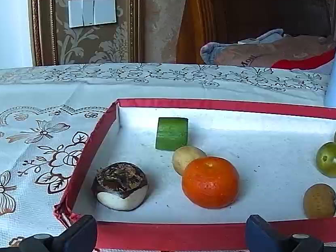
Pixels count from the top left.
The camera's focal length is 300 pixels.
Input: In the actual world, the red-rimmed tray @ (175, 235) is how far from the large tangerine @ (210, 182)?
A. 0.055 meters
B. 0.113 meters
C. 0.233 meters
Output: A.
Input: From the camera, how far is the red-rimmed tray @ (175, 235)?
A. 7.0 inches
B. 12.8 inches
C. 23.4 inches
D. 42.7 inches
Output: A.
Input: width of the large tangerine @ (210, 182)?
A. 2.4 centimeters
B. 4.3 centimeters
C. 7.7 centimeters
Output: B.
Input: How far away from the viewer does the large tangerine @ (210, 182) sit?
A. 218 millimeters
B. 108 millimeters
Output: A.
